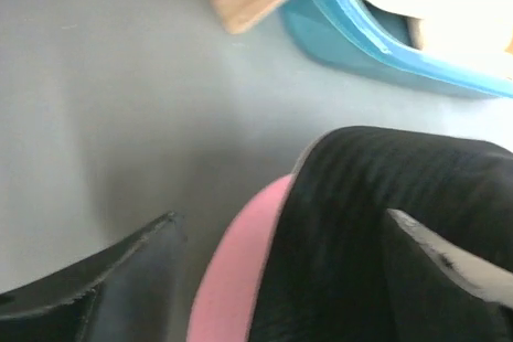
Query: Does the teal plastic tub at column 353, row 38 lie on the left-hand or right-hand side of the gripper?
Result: Right.
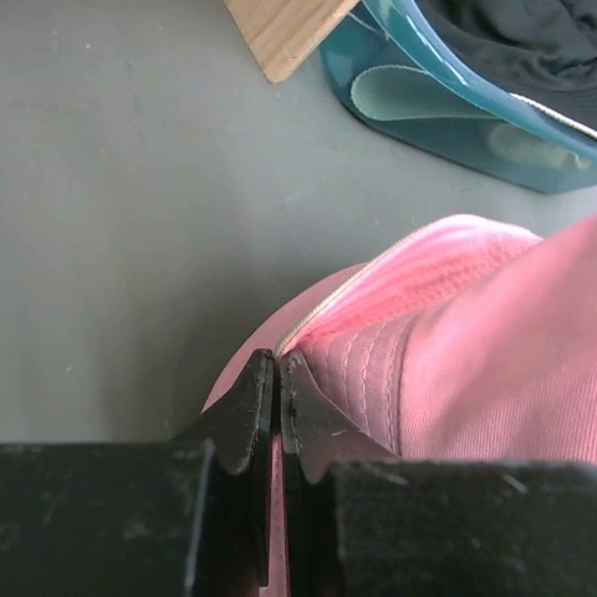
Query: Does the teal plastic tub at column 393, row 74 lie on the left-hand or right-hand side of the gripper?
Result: Right.
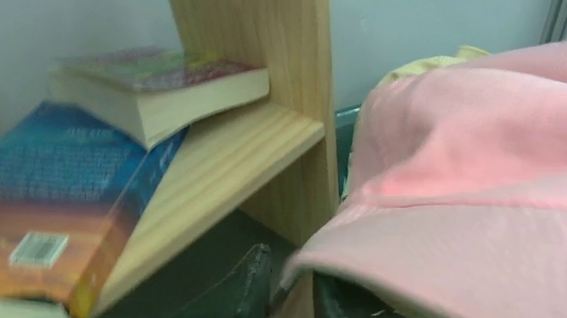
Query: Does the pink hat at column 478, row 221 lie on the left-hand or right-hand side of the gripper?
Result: Right.
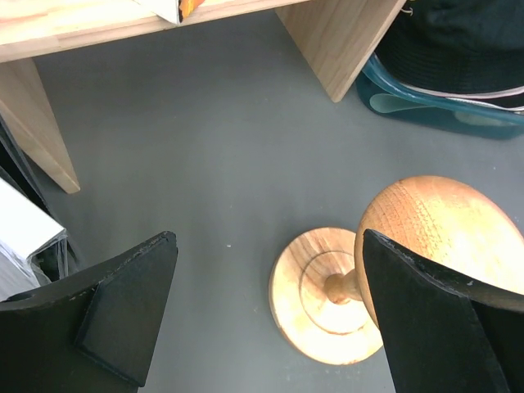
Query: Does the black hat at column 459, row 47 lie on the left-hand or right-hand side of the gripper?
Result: Right.
